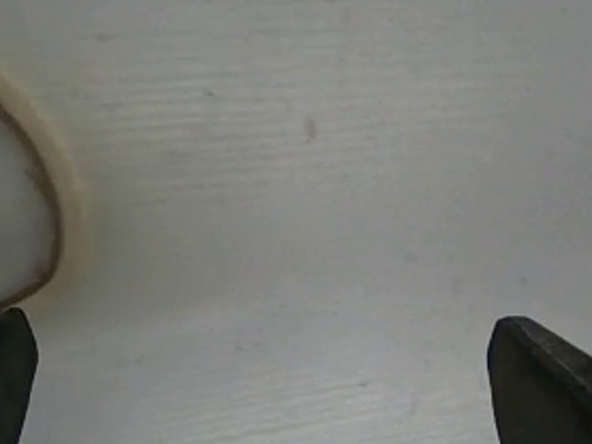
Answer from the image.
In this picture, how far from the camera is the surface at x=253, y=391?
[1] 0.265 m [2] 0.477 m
1
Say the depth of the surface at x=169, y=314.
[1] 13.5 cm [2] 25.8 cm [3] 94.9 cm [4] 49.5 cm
2
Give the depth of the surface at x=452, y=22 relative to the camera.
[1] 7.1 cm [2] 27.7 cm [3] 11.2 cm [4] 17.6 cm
2
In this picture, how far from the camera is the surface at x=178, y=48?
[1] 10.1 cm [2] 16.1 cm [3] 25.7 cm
3
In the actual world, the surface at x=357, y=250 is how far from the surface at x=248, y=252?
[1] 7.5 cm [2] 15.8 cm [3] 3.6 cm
3
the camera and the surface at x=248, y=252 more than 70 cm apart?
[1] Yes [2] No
2
